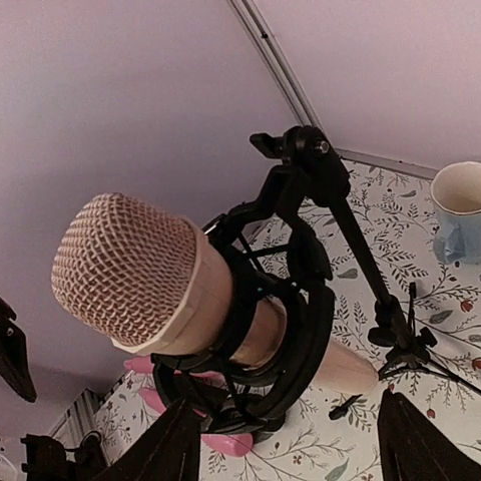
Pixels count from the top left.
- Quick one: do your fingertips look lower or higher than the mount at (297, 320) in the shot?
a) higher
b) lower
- b)
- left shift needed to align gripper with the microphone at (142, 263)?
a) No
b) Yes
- b)
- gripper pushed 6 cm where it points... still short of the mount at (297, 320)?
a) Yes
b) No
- b)
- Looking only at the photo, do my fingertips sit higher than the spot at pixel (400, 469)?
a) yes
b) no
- a)
